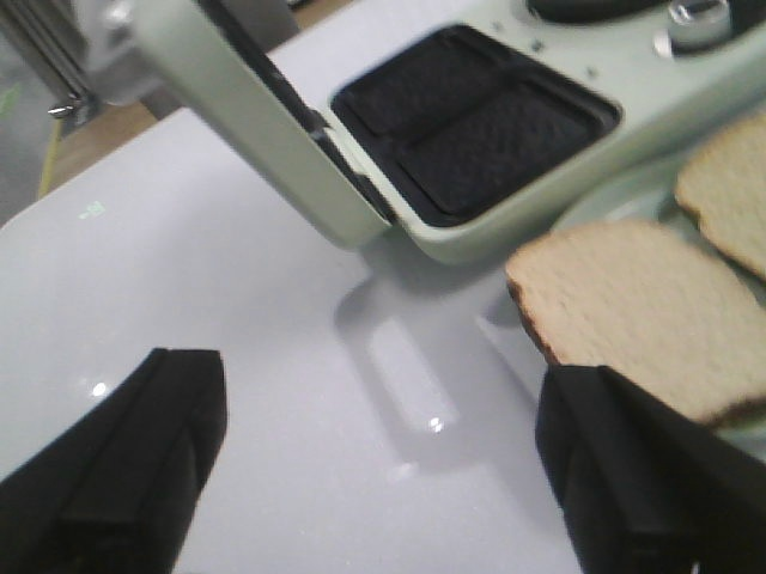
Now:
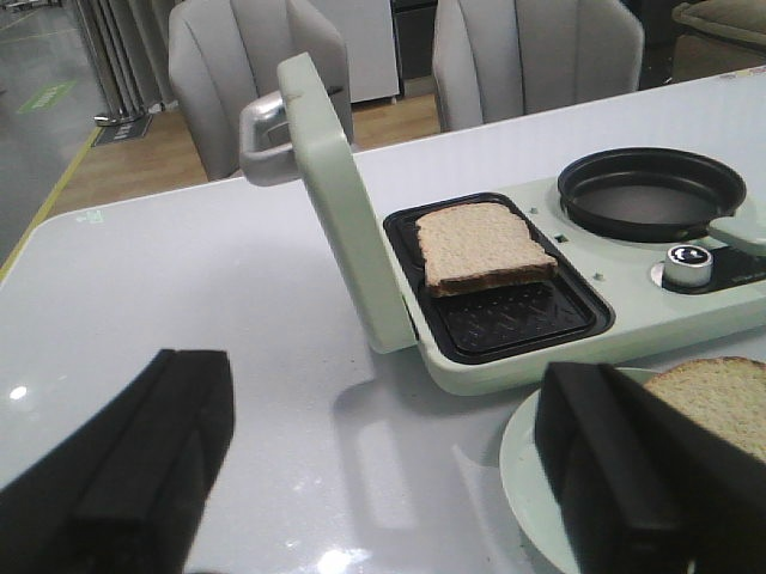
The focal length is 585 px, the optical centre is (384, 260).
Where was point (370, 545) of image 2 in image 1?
[413, 459]
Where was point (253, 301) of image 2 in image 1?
[224, 238]
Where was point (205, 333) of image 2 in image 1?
[184, 288]
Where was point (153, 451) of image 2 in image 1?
on the gripper
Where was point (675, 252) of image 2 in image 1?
[679, 11]
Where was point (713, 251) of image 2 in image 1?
out of view
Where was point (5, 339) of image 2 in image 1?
out of view
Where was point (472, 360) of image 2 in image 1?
[464, 219]
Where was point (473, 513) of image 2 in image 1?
[517, 389]
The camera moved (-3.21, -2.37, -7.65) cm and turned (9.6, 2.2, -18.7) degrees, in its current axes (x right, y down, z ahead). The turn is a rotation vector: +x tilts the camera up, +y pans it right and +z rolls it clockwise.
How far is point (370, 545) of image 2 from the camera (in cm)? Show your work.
Same point in image 1: (413, 459)
Lens distortion: small
Without the rotation = (413, 459) rotated by (-9.6, -2.2, 18.7) degrees = (305, 570)
Disparity in x = 305 − 370 = -65 px
Pixels from centre = 305 − 384 = -79 px
Depth = (focal length × move right − pixels from centre × move ahead) ÷ disparity = (585 × (-3.21) − (-79) × (-7.65)) ÷ (-65) = (-1877.85 − 604.35) ÷ (-65) = -2482.2 ÷ (-65) = 38.2 cm
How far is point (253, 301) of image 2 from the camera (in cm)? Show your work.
Same point in image 1: (224, 238)
Lens distortion: small
Without the rotation = (224, 238) rotated by (-9.6, -2.2, 18.7) degrees = (200, 280)
Disparity in x = 200 − 253 = -53 px
Pixels from centre = 200 − 384 = -184 px
Depth = (focal length × move right − pixels from centre × move ahead) ÷ disparity = (585 × (-3.21) − (-184) × (-7.65)) ÷ (-53) = (-1877.85 − 1407.6) ÷ (-53) = -3285.45 ÷ (-53) = 62.0 cm
